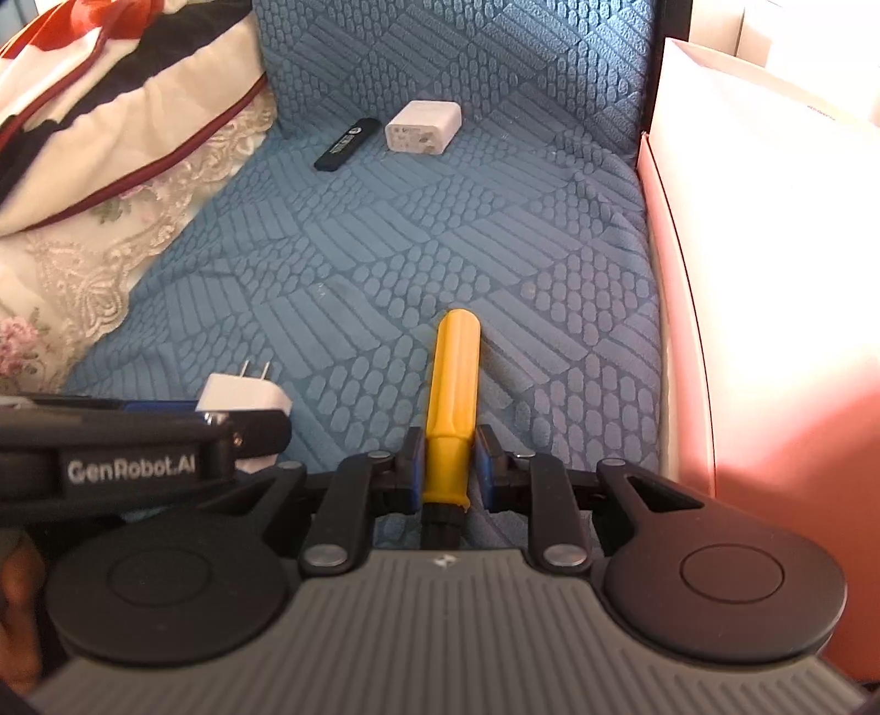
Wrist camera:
the yellow screwdriver handle located at (450, 425) breadth: 0.7 inches
the charger located at (224, 390) camera distance: 6.5 inches
